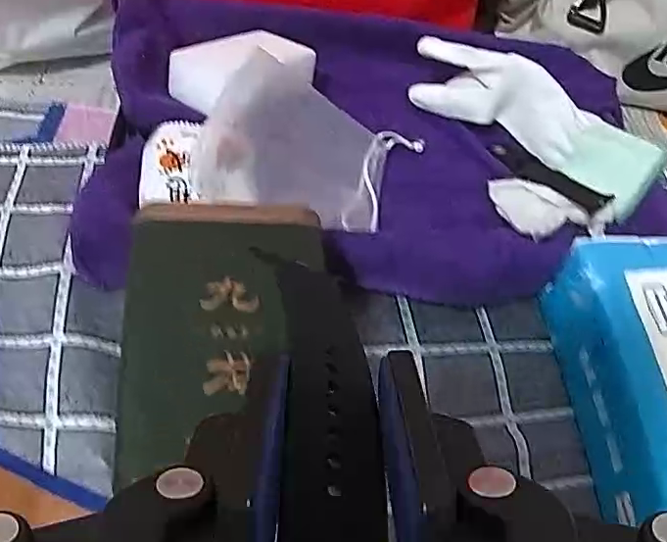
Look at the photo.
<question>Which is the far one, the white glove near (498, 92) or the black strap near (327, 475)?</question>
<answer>The white glove.</answer>
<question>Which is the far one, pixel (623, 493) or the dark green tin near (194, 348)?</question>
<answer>Pixel (623, 493).</answer>
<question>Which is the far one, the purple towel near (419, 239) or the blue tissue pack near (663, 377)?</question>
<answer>The purple towel.</answer>
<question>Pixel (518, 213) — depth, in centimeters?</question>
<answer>32.8 centimeters.</answer>
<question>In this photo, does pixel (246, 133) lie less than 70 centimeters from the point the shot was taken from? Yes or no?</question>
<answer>Yes.</answer>
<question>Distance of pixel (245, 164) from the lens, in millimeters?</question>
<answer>312 millimeters.</answer>
